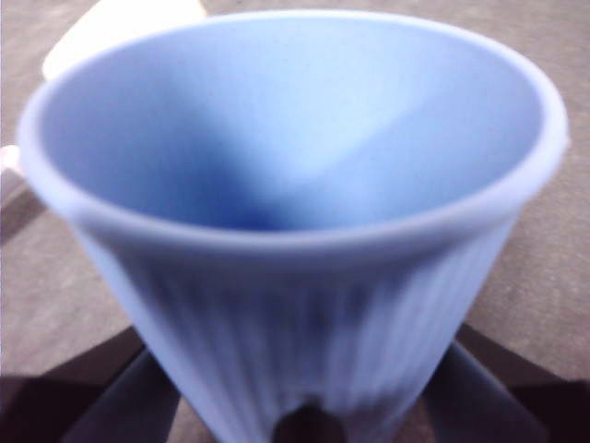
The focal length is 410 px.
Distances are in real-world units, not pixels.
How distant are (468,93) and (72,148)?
0.242ft

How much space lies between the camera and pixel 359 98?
4.03 inches

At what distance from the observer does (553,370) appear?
0.142m

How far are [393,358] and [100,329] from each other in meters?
0.131

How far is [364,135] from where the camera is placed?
0.107 m

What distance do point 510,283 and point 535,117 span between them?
11.6cm

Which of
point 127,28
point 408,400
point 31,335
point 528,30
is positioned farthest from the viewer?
point 528,30

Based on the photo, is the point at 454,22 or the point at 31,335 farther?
the point at 454,22

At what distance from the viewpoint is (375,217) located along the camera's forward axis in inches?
4.51

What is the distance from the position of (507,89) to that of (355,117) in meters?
0.040

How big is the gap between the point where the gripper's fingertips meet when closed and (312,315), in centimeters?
8.3

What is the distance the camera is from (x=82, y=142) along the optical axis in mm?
74

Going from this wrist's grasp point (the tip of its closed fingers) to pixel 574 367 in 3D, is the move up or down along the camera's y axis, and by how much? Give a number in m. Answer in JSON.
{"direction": "down", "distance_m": 0.025}

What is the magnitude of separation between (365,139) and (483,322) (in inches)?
3.52

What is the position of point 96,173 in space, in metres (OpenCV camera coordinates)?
(-0.038, -0.008, 0.077)

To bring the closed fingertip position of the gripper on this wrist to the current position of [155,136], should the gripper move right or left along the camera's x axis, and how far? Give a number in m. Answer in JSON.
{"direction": "left", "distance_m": 0.033}

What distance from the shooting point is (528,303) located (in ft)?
0.513

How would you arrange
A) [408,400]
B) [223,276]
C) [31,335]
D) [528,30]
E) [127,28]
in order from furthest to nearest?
[528,30]
[127,28]
[31,335]
[408,400]
[223,276]

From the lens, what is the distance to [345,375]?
2.52 inches

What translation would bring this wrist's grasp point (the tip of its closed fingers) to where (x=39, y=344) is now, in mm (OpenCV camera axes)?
(-98, 21, 22)

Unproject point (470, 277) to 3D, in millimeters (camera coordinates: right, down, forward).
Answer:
(24, 8, 60)

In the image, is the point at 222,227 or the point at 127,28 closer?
the point at 222,227

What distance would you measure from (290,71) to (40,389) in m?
0.082

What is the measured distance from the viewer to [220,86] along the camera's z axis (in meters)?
0.101

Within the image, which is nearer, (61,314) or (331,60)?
(331,60)

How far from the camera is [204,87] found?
3.89 inches

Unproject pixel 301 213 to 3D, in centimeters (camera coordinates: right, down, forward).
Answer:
(0.0, -0.2, 12.5)
